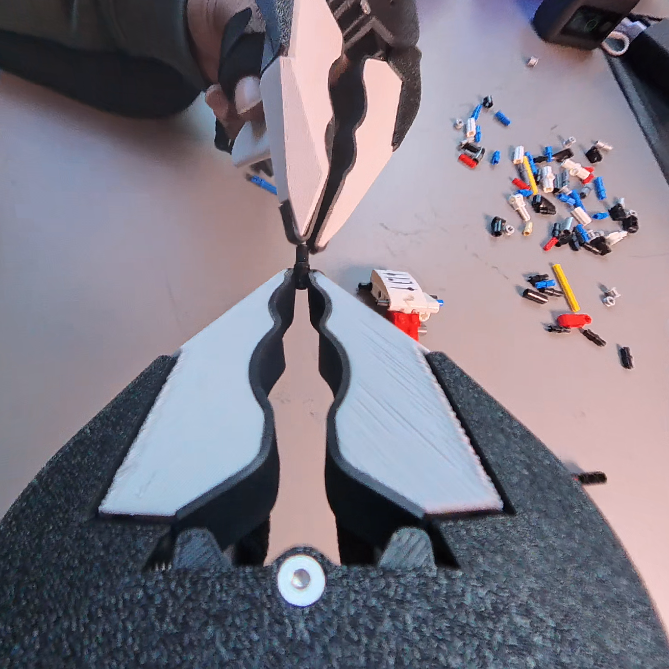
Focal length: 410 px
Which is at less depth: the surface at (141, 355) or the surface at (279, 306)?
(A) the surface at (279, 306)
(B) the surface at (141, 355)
A
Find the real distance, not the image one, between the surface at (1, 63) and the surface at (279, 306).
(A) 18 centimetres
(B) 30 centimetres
B
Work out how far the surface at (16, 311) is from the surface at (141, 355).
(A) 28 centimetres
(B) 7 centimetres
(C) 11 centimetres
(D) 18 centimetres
B
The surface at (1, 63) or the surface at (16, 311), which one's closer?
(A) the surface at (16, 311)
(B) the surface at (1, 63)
A
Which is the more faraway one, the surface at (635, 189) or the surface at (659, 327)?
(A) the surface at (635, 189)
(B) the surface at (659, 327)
A
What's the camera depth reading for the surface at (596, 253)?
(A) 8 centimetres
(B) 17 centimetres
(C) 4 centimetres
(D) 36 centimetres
D
